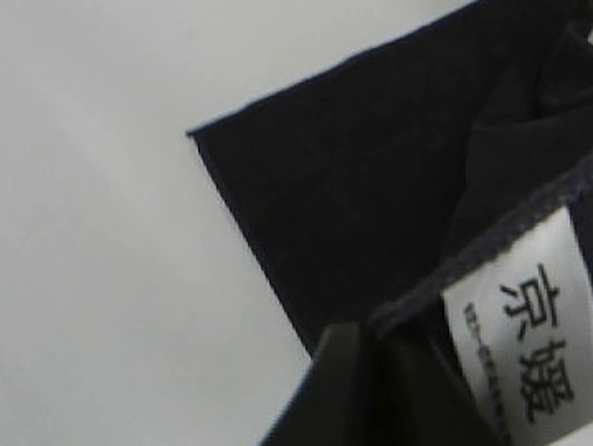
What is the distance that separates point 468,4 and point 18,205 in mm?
348

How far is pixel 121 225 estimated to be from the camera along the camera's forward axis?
545mm

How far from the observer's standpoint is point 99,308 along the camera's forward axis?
1.729ft

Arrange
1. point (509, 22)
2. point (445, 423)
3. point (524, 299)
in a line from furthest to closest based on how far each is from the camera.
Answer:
point (509, 22)
point (524, 299)
point (445, 423)

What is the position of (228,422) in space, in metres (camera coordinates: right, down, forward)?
(-0.039, 0.118, 0.501)

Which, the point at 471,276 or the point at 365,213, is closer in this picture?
the point at 471,276

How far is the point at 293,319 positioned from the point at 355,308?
40 millimetres

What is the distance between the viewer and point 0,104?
1.895 ft

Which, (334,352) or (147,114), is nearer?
(334,352)

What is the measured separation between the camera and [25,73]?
0.586 meters

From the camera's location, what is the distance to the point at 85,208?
0.550 m

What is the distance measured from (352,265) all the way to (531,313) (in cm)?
41.8

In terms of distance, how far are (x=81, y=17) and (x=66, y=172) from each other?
4.86 inches

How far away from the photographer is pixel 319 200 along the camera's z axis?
54.9 centimetres

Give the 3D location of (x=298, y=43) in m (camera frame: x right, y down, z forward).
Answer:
(0.001, -0.131, 0.592)

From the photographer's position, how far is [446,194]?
548 mm

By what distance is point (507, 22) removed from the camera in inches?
23.41

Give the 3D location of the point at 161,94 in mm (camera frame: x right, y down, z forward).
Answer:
(-95, -90, 579)

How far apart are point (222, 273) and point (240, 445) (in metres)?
0.106

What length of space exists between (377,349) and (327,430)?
0.021 m

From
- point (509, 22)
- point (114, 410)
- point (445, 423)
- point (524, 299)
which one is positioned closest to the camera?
point (445, 423)

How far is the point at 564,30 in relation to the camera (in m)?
0.585

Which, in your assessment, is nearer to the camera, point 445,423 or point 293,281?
point 445,423
